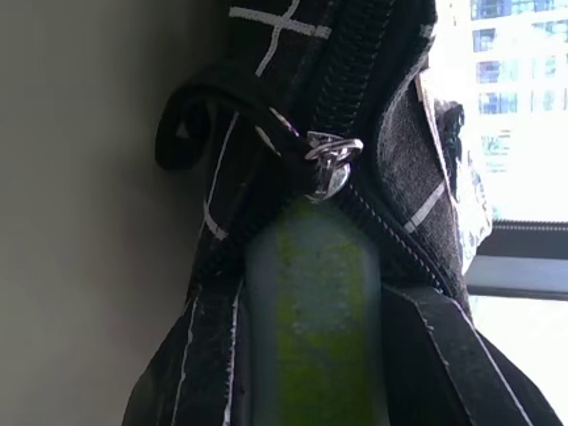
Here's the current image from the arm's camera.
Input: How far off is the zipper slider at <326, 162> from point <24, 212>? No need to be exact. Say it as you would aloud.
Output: Five centimetres.
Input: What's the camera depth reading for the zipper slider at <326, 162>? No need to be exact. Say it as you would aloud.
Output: Eight centimetres.
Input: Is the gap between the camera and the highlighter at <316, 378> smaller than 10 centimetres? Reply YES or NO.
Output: YES.
